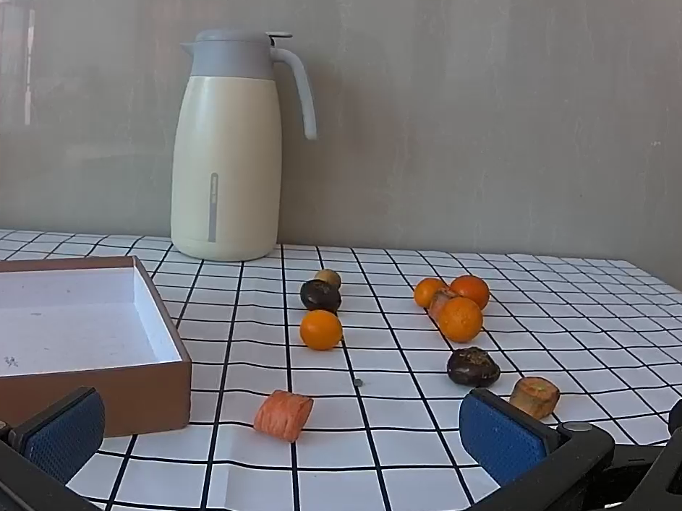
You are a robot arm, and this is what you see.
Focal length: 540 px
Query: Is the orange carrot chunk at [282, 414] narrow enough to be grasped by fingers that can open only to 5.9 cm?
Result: yes
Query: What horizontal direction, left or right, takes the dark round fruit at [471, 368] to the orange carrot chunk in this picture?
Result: left
